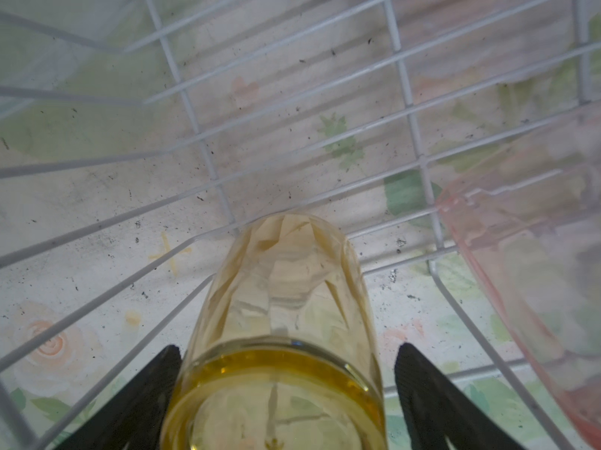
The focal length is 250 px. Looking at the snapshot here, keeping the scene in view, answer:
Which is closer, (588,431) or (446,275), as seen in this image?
(588,431)

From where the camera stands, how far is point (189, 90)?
0.153 meters

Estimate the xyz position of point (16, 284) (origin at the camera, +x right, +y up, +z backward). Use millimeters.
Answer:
(-225, -44, -192)

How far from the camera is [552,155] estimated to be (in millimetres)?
156

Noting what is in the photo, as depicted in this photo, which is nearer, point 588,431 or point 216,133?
point 588,431

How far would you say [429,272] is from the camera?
7.01 inches

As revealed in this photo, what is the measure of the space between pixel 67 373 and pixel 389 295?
0.899 feet

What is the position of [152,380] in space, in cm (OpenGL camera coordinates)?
(-4.5, -4.4, -7.7)

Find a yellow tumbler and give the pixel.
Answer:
(282, 311)

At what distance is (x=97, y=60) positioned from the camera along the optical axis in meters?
0.150

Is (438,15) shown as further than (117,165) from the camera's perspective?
No

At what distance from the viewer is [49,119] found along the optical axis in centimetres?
15.9

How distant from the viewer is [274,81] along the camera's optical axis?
0.150m

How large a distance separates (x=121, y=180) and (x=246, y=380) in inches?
6.49

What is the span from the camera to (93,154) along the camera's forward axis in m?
0.165

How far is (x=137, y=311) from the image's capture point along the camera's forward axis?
0.194 meters

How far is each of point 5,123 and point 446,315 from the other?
0.329 m

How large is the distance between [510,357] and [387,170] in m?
0.159
